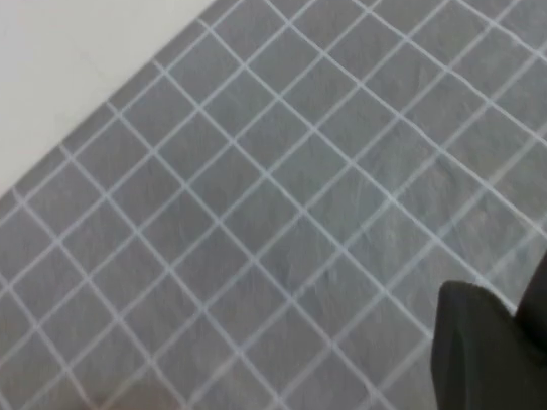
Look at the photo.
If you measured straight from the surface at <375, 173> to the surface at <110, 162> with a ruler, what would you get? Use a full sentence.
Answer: In the real scene, the surface at <375, 173> and the surface at <110, 162> are separated by 0.244 m, point to point.
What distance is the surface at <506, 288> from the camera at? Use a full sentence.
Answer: The surface at <506, 288> lies at roughly 0.439 m from the camera.
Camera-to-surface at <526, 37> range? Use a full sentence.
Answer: The estimated depth of the surface at <526, 37> from the camera is 0.500 m.
